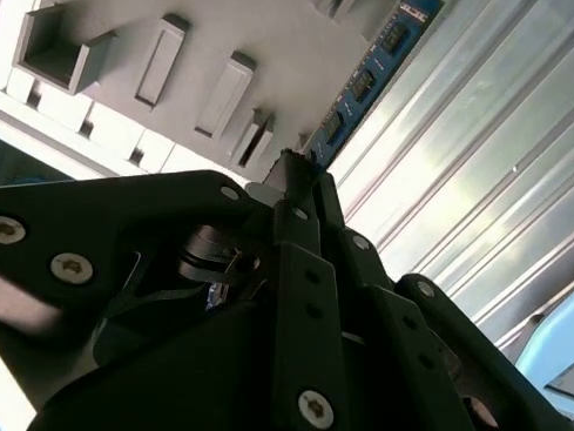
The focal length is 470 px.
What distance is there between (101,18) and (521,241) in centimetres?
34.5

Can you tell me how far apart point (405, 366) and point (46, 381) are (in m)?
0.060

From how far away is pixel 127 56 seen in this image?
0.296 metres

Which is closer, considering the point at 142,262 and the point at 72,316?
the point at 72,316

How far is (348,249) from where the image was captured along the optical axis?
12.6 cm

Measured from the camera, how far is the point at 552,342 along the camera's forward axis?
0.371m

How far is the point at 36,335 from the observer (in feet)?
0.230

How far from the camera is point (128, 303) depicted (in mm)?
98

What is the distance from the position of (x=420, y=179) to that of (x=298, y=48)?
0.430ft

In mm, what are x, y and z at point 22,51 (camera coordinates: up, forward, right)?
(94, 259, -151)

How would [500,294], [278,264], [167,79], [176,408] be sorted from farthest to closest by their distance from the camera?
1. [500,294]
2. [167,79]
3. [278,264]
4. [176,408]

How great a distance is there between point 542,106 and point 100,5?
0.295m

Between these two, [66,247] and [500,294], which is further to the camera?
[500,294]

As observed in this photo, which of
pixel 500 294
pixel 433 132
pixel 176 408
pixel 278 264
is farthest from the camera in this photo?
pixel 500 294

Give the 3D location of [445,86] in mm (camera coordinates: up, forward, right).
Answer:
(85, 312, 105)

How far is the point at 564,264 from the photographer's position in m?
0.383

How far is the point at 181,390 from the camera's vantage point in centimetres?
6.7

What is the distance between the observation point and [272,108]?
31.4cm

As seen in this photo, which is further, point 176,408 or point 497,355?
point 497,355

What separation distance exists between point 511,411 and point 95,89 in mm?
302

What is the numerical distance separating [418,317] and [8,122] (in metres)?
0.335

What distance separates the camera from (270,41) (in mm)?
292

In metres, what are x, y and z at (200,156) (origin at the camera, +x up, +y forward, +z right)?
(0.043, 0.341, -0.064)
